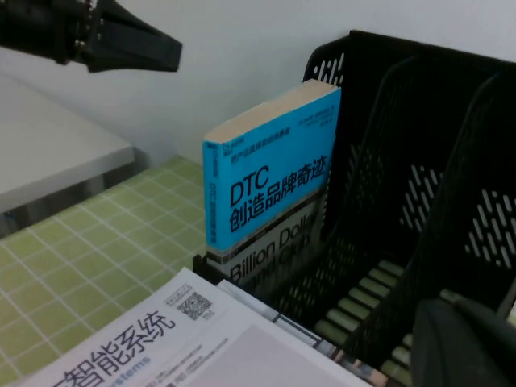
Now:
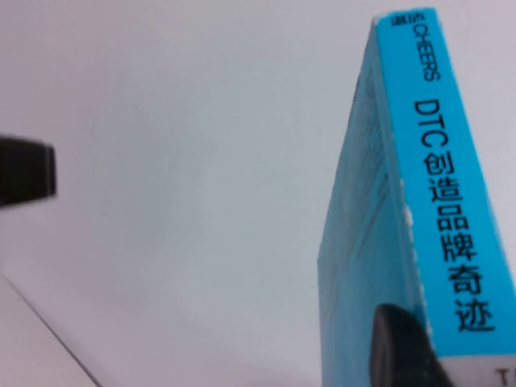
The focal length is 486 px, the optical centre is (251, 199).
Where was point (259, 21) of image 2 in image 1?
out of view
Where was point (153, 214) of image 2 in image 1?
out of view
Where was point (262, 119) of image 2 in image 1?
out of view
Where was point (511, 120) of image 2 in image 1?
out of view
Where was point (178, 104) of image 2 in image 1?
out of view
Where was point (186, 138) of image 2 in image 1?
out of view
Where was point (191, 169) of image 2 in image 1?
out of view
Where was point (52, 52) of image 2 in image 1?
out of view
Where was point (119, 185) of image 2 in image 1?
out of view
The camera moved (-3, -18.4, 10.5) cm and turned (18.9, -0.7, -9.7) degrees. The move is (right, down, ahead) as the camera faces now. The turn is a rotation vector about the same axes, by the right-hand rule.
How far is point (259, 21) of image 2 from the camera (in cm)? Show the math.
Same point in image 1: out of view, so can't triangulate
Estimated depth ≈ 57.6 cm
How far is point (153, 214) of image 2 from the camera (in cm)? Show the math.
Same point in image 1: out of view, so can't triangulate
Estimated depth ≈ 68.1 cm
